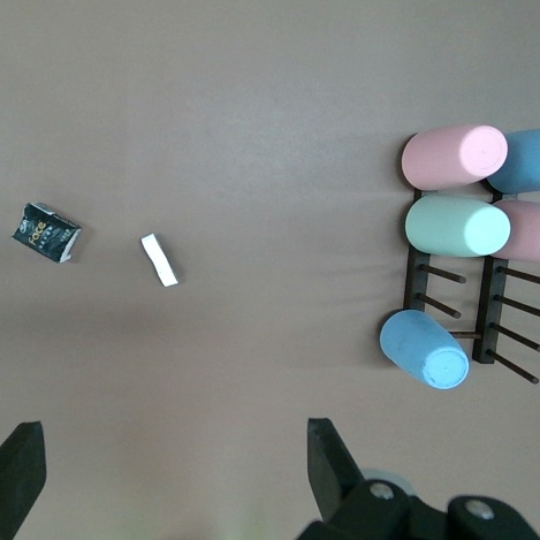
the black snack packet at (46, 232) est. width (millimeters) = 56
depth reading for the black snack packet at (46, 232) (millimeters) = 576
